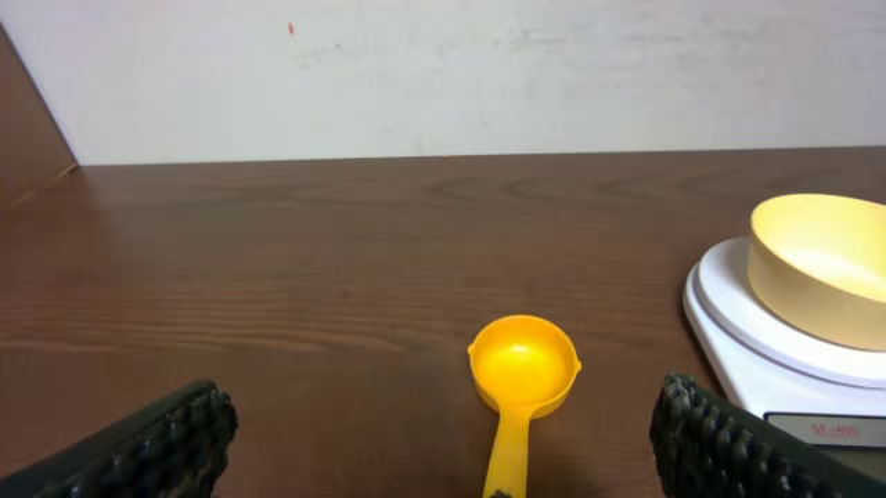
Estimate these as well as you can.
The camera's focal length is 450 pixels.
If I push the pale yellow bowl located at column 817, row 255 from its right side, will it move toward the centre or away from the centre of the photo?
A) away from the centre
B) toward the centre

B

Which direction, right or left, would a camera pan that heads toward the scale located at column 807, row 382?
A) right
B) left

A

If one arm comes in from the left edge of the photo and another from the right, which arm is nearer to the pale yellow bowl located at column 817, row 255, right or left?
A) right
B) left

A

